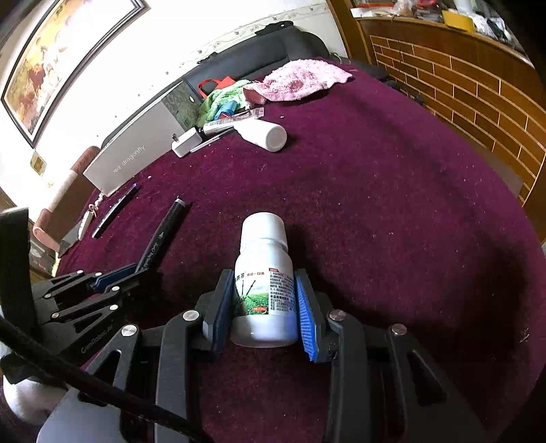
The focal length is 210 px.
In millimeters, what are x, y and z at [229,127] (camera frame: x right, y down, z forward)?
(-50, -147, 296)

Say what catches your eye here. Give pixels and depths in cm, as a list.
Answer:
- white bottle (264, 276): 10.1 cm

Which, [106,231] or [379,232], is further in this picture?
[106,231]

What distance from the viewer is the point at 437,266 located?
87mm

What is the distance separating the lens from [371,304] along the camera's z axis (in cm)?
9.7

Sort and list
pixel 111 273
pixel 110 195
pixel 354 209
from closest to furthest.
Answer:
pixel 354 209 < pixel 111 273 < pixel 110 195

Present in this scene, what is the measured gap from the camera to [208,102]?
0.405 metres

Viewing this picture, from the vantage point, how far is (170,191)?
26.9 centimetres

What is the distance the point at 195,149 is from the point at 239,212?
18.6 cm

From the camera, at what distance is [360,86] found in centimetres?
21.9

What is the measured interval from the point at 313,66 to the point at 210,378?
0.400 m

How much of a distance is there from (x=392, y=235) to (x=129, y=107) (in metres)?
1.878

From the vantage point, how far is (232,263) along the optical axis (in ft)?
0.506

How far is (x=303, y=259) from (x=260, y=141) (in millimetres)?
135

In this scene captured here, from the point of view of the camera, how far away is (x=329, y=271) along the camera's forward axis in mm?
120

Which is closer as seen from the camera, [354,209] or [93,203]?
[354,209]

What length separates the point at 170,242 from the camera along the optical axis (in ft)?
0.663

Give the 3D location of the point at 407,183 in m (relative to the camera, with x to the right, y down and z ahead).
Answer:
(0.106, -0.029, 0.124)
